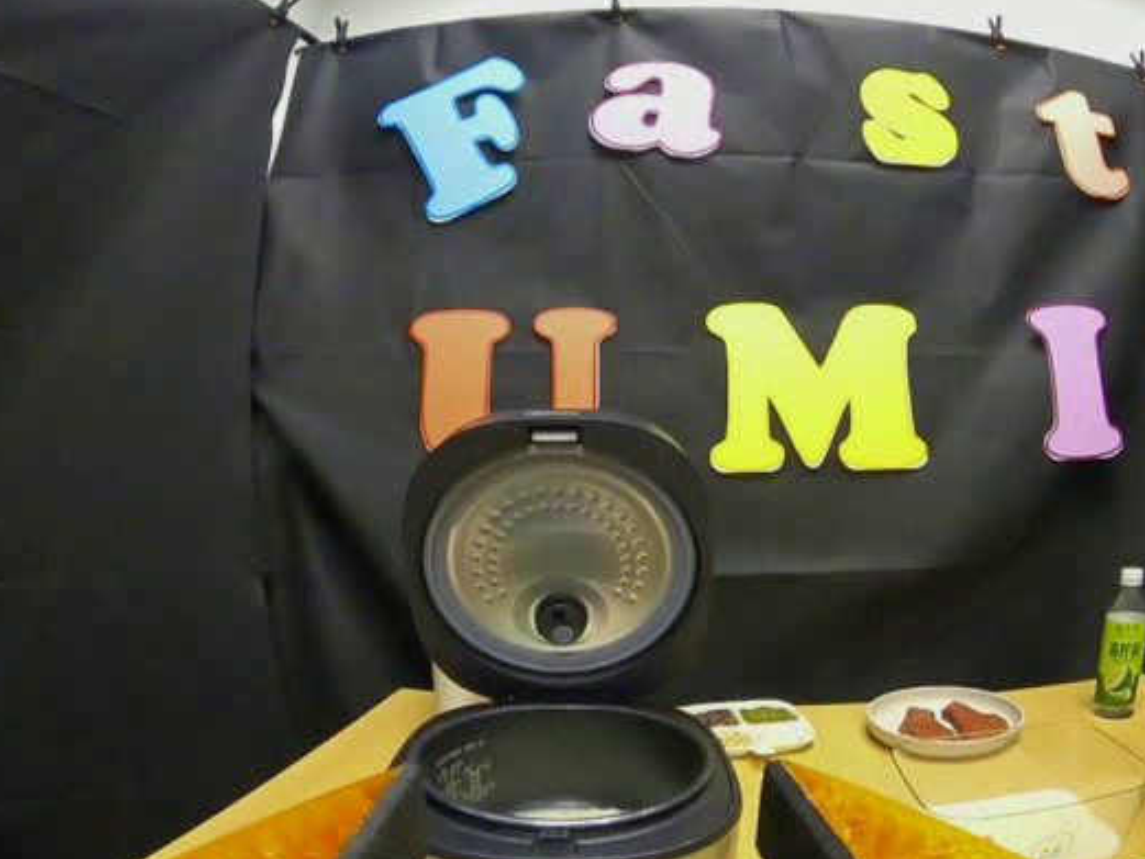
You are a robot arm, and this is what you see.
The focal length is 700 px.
Right or left: which way would the small plate at 937,699 need to move to be horizontally centred in the frame?
A: left
B: right
A
In the picture, would the small plate at 937,699 be moved right or left to get to the rice cooker lid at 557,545?
A: left
B: right
A
Is the rice cooker lid too wide relative to a 10 cm gripper opening?
A: No
B: Yes
B
